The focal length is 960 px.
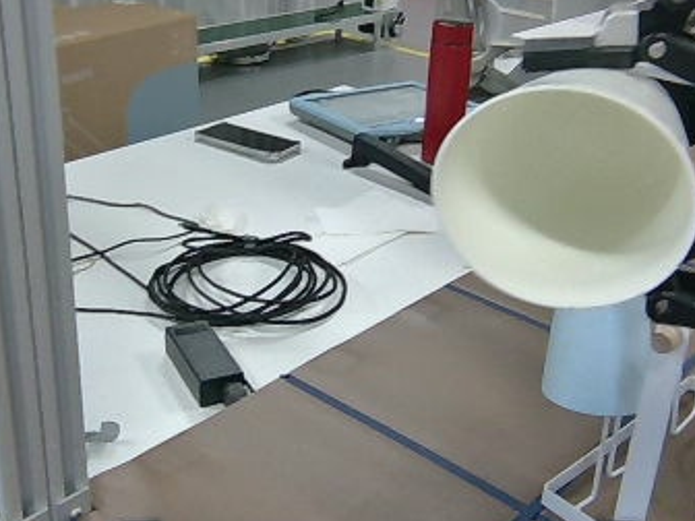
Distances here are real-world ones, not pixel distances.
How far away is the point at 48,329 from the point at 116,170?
859mm

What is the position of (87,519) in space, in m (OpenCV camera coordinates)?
(-0.173, 0.173, 0.644)

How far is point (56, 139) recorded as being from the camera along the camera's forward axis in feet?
1.735

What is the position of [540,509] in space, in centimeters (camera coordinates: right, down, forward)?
(13.7, 17.6, 69.4)

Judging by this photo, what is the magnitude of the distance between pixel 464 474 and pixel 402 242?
0.549 meters

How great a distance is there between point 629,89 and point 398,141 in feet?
3.874

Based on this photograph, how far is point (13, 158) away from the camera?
508mm

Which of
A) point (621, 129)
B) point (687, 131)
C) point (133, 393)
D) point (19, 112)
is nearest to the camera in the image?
point (621, 129)

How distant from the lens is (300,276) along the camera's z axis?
44.05 inches

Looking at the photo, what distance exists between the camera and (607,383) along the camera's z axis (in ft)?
2.128

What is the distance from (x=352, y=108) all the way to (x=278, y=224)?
1.382 feet

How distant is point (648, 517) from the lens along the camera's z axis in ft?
2.275

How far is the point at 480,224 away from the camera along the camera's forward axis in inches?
14.54

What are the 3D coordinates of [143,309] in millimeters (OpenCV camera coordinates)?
(-224, 53, 1050)

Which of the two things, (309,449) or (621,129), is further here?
(309,449)

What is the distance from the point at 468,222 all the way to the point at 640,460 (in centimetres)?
32.0

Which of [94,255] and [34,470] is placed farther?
[94,255]

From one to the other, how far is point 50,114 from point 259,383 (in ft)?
1.548

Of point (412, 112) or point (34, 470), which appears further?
point (412, 112)

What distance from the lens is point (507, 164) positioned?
14.34 inches

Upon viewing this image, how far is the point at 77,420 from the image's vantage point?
2.012 ft

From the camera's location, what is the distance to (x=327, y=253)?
119.7 cm

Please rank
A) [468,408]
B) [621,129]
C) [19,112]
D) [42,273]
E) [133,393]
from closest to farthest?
[621,129]
[19,112]
[42,273]
[468,408]
[133,393]
